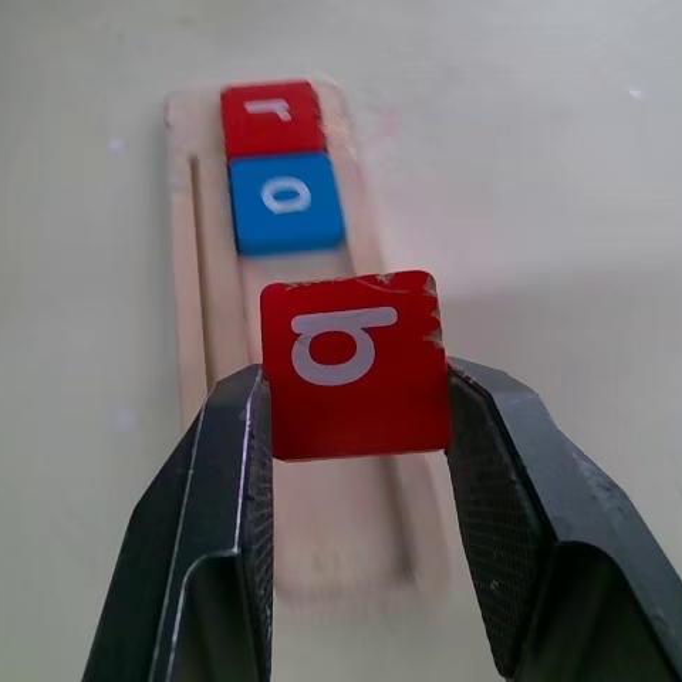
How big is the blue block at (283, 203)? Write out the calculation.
Physical size ~ 3.2 cm
Opposite edges: (234, 209), (337, 198)
Size in pixels = sqrt((337 - 234)**2 + (209 - 198)**2) = 104 px
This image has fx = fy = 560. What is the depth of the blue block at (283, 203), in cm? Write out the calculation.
Depth = focal length * physical size / size in pixels = 560 * 3.2 / 104 = 17.2 cm
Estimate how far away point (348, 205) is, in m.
0.18
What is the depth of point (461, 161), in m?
0.19
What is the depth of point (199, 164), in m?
0.18
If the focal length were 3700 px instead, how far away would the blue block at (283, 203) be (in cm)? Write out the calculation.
Depth = focal length * physical size / size in pixels = 3700 * 3.2 / 104 = 113.8 cm
